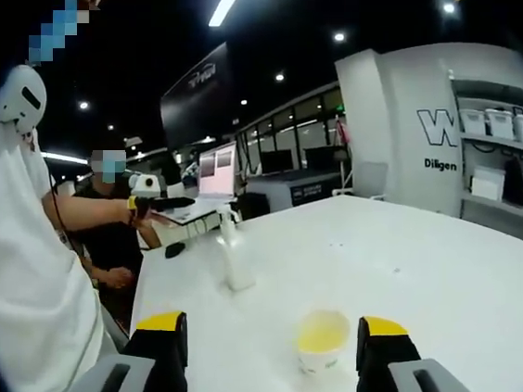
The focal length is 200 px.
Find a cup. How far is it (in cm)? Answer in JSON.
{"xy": [324, 333], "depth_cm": 20.3}
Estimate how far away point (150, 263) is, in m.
0.631
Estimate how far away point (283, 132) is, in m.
3.998
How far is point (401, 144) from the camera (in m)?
1.612
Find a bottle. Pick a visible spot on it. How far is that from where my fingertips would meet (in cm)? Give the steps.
Where the fingertips would meet: at (279, 305), depth: about 12.8 cm
Bottle: at (239, 279), depth: about 42.7 cm
Ahead = object depth - fingertip depth = 42.7 - 12.8 = 29.9 cm
Right of the fingertips: about -6.3 cm
Down from the fingertips: about 6.6 cm
Straight-line distance = sqrt(ahead^2 + right^2 + down^2) = sqrt(29.9^2 + (-6.3)^2 + 6.6^2) = 31.3 cm
